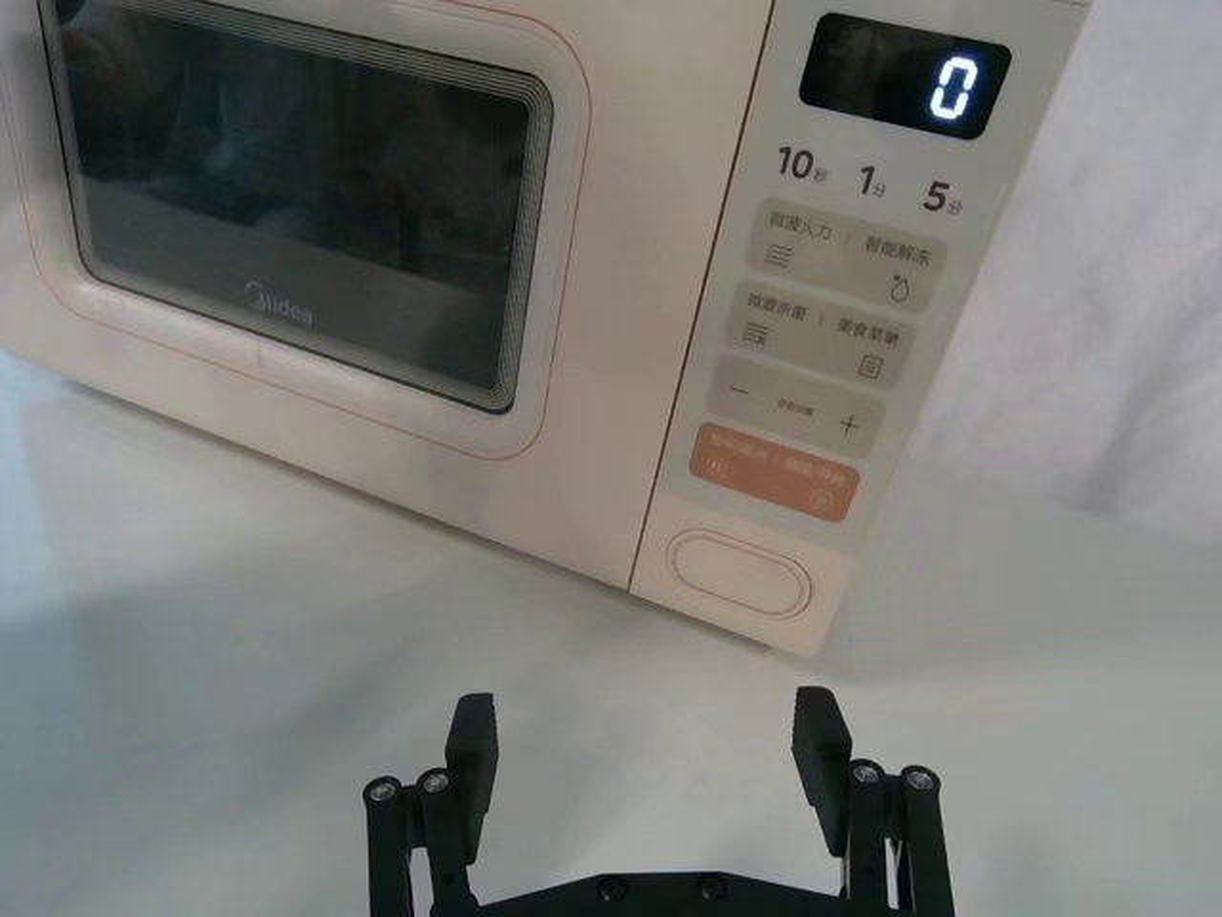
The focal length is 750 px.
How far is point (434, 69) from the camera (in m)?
0.257
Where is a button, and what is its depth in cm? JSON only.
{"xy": [715, 564], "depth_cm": 29.6}
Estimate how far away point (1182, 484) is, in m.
0.560
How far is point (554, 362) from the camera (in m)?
0.286
